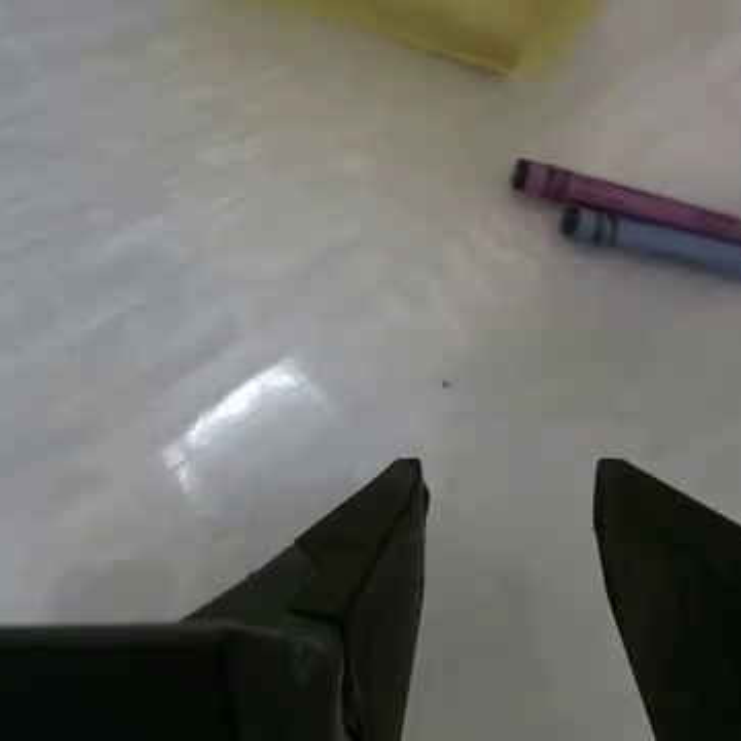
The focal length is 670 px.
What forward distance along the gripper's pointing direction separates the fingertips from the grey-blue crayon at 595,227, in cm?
8.6 cm ahead.
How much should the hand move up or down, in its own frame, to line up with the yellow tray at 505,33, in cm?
The up/down offset of the yellow tray at 505,33 from the tool axis, in the tool frame, is 8.1 cm up.
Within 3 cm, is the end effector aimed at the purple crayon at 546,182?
No.
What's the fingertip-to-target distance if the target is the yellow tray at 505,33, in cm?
13.1 cm away.
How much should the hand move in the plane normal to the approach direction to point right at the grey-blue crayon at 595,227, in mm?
The gripper should go 29 mm to the right and 32 mm up.
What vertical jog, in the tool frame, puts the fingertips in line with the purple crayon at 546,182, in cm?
The gripper's vertical error to the purple crayon at 546,182, expressed in its own frame, is 4.3 cm up.
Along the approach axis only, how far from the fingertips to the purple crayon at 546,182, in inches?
That'd be 3.6 in.
